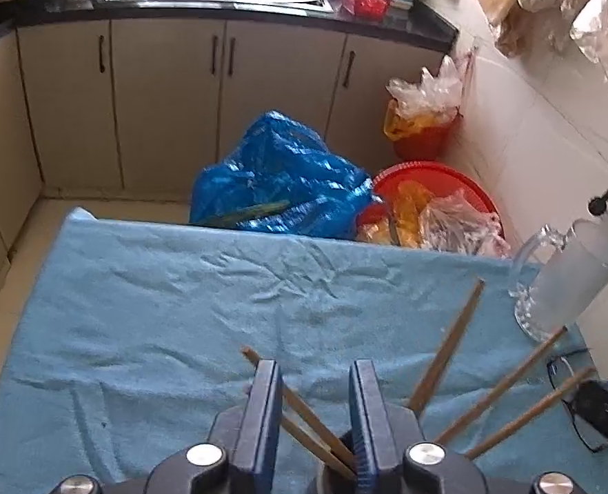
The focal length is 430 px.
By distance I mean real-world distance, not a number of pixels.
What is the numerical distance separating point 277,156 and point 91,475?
0.679 meters

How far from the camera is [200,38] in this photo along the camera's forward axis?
115.1 cm

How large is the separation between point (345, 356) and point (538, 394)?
24.0cm

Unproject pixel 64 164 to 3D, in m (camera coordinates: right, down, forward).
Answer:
(-0.919, -0.322, 1.423)

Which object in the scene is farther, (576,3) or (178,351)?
(576,3)

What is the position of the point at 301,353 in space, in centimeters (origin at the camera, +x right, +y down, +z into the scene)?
(-0.3, 10.7, 41.9)

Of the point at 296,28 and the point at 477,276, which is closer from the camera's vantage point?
the point at 477,276

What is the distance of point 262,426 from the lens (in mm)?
91

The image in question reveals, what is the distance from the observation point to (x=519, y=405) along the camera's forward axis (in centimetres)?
40.6

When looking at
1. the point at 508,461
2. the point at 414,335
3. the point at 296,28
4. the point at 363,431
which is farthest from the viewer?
the point at 296,28

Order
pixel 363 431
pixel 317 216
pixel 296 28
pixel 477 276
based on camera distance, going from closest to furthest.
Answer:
1. pixel 363 431
2. pixel 477 276
3. pixel 317 216
4. pixel 296 28

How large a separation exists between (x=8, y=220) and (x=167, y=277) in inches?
46.26

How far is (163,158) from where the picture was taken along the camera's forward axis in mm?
1445

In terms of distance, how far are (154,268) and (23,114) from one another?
1227 mm

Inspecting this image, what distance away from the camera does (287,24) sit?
1.143 metres

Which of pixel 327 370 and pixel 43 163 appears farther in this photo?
pixel 43 163

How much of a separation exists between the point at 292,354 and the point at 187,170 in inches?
47.89

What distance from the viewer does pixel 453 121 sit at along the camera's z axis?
46.77 inches

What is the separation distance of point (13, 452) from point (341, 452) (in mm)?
292

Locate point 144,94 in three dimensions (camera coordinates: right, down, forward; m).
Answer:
(-0.525, -0.501, 1.263)

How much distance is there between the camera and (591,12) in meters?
0.445

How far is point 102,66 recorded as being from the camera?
117.1 centimetres

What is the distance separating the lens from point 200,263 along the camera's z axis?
0.480 meters
